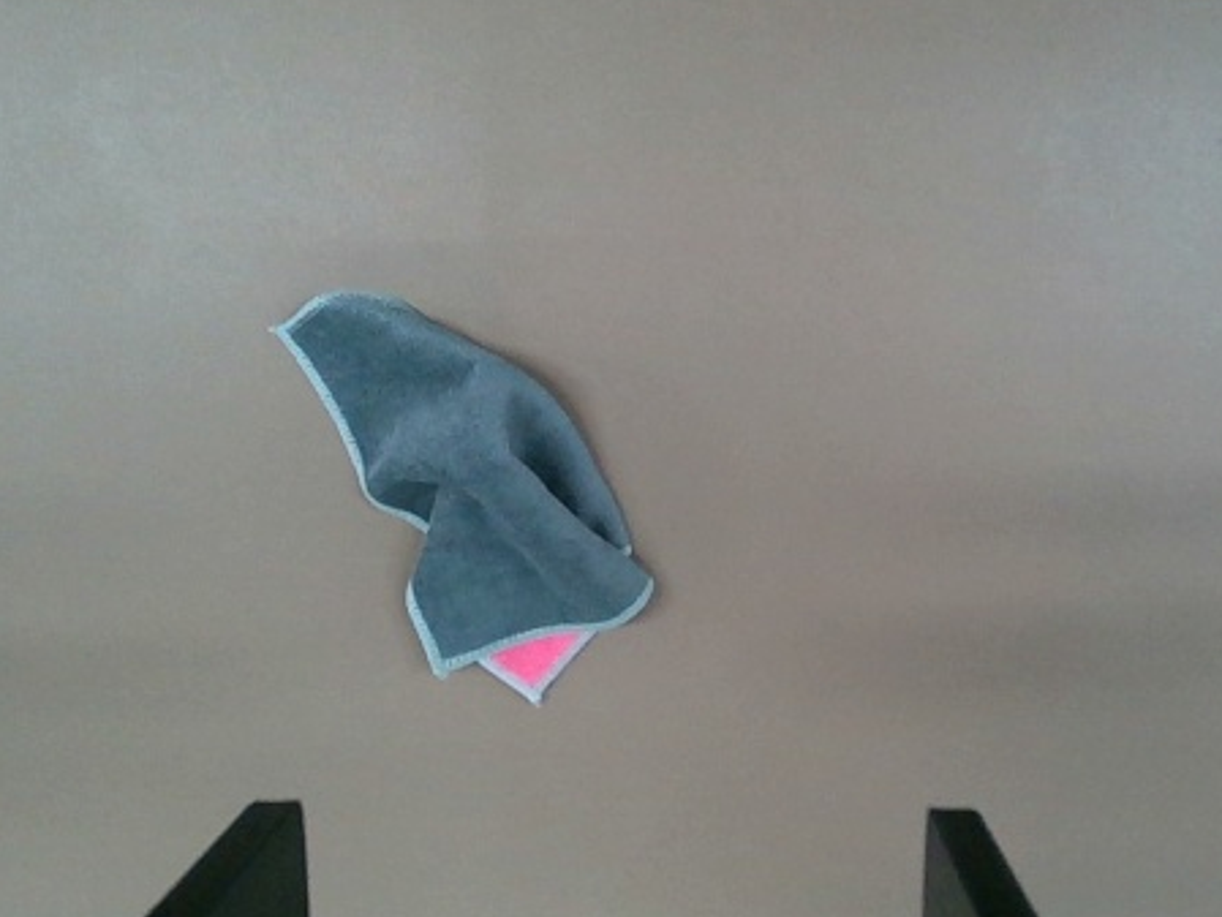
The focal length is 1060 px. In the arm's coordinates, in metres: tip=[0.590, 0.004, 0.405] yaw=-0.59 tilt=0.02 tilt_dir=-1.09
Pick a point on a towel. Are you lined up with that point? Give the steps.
Towel: at (461, 444)
Going straight down, the gripper lands at: (654, 463)
Gap right in the image ≈ -0.093 m
Gap up in the image ≈ 0.018 m
Image right, in the arm's axes = (cos(yaw), sin(yaw)) = (cos(-0.59), sin(-0.59)) = (0.831, -0.556)
Image up, in the arm's axes = (-sin(yaw), cos(yaw)) = (0.556, 0.831)
Move = gap right × image right + gap up × image up = -0.093 × (0.831, -0.556) + 0.018 × (0.556, 0.831) = (-0.067, 0.067) m
New position = tip + move = (0.590, 0.004) + (-0.067, 0.067) = (0.523, 0.071) m
Distance to move = √((-0.067)² + 0.067²) = 0.095 m
Lined up (within 0.02 m)? 0.095 ≥ 0.02, so no
